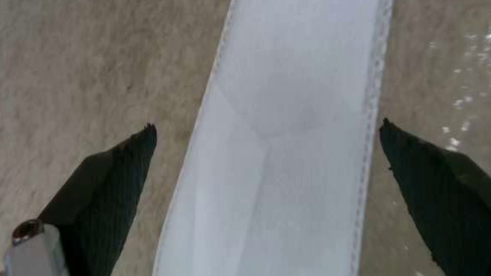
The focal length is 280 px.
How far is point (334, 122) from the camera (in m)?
0.14
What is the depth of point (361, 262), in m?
0.13
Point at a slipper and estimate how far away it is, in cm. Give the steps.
Pixel: (292, 102)
Edge pixels: (199, 113), (371, 135)
Apparent span = sqrt((371 - 199)**2 + (135 - 113)**2) = 173 px
True span ~ 9.5 cm
Depth = focal length * true span / apparent span = 280 * 9.5 / 173 = 15.4 cm
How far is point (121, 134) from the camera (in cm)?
19.5
